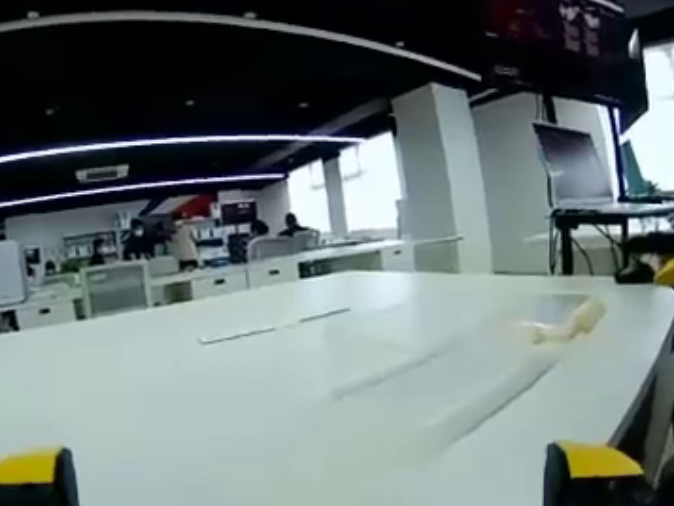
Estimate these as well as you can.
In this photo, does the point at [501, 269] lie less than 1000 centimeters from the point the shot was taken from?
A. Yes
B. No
A

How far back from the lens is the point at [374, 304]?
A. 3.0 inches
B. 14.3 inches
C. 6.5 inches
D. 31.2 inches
D

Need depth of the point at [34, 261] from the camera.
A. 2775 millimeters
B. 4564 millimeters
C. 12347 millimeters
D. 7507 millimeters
B

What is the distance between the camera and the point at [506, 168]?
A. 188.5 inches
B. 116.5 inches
A

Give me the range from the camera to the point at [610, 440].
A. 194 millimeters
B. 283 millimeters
A

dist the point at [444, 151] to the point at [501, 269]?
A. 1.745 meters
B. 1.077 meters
A

